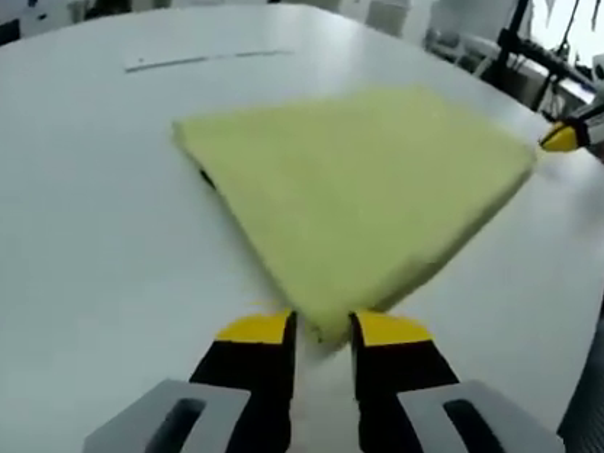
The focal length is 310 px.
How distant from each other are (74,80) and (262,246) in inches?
15.50

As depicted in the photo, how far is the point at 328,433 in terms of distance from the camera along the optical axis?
117mm

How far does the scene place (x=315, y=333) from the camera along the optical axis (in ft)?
0.50

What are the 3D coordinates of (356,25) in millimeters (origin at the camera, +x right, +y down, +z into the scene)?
(161, -609, 786)

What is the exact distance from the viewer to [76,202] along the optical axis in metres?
0.18

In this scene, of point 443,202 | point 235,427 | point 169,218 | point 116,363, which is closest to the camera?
point 235,427

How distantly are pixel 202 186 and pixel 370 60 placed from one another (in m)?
0.46

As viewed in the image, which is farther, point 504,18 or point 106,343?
point 504,18

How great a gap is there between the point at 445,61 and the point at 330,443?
82.7cm

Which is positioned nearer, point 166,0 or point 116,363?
point 116,363

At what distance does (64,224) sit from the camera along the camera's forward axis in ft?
0.55

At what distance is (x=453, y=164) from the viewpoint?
28.2 cm

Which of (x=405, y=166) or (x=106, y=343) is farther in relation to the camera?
(x=405, y=166)

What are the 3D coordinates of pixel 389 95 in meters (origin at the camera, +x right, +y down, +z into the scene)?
(0.119, -0.176, 0.379)

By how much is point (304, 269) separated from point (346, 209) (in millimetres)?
61

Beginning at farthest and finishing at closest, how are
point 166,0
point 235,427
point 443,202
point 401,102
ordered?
point 166,0, point 401,102, point 443,202, point 235,427

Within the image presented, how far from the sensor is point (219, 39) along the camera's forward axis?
1.575 ft

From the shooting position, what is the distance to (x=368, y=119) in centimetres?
31.6

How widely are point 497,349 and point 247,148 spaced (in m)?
0.23

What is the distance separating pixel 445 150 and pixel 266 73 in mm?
256

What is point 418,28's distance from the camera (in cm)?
346.4

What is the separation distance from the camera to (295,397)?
5.03 inches

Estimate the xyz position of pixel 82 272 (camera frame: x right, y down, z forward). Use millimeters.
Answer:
(-130, 32, 148)
